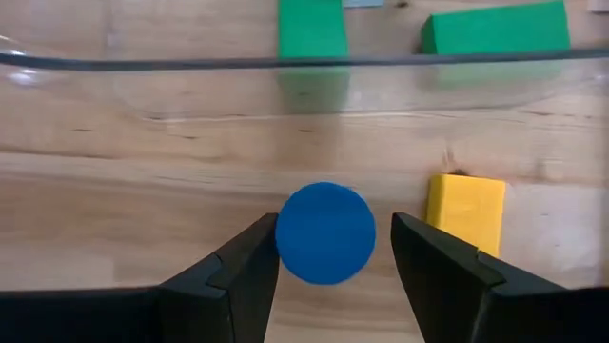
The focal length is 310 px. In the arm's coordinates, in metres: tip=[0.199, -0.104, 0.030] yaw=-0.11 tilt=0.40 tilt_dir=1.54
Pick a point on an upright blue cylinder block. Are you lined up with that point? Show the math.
Upright blue cylinder block: pixel (325, 233)
Where the gripper would land: (340, 225)
Error right in the image: about -0.005 m
Error up in the image: about -0.001 m
Image right, in the arm's axes = (cos(yaw), sin(yaw)) = (cos(-0.11), sin(-0.11)) = (0.994, -0.110)
Image up, in the arm's axes = (-sin(yaw), cos(yaw)) = (0.110, 0.994)
Move = error right * image right + error up * image up = -0.005 * (0.994, -0.110) + (-0.001) * (0.110, 0.994) = (-0.005, 0.000) m
Goal = tip + move = (0.199, -0.104) + (-0.005, 0.000) = (0.194, -0.104) m
Distance to move = sqrt((-0.005)^2 + 0.000^2) = 0.005 m
Lined up (within 0.02 m)? 0.005 < 0.02, so yes
